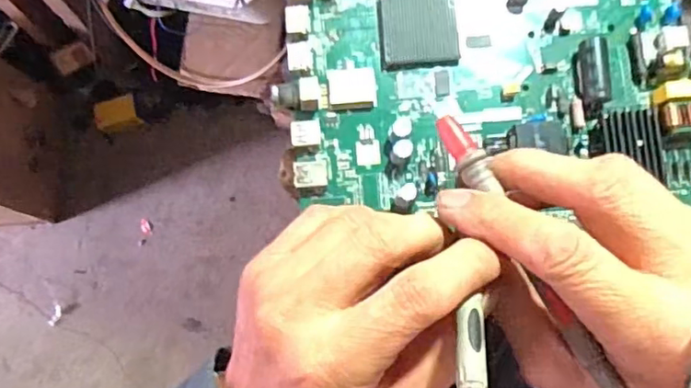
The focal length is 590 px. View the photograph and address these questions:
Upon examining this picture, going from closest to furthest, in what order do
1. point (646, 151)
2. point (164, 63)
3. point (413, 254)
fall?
point (413, 254) < point (646, 151) < point (164, 63)

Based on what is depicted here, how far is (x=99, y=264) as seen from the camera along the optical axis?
1.020 meters

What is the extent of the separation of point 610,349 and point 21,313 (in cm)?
104.5

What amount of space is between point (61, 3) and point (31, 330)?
22.20 inches

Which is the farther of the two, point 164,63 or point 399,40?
point 164,63

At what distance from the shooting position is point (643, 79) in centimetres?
31.4

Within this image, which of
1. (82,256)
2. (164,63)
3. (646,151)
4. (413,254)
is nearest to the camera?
(413,254)

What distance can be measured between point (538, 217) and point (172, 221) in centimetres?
92.1

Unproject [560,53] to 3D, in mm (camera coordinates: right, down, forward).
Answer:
(108, -71, 316)

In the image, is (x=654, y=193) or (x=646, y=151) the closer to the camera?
(x=654, y=193)

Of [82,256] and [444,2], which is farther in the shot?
[82,256]

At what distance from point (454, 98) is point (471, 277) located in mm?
128

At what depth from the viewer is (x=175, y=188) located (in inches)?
42.38

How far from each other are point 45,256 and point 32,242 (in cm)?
3.5

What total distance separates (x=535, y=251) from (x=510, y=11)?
0.163 m

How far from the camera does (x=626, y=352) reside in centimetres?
20.8

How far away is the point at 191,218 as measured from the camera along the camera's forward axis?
1.053m

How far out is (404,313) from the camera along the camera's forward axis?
20.2 cm

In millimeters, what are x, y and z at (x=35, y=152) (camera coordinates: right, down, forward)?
(-546, -74, 983)

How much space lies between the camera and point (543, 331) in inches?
9.35

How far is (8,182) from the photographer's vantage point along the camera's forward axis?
37.06 inches

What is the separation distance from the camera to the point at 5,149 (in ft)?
3.051

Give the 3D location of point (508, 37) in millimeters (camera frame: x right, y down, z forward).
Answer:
(84, -81, 320)
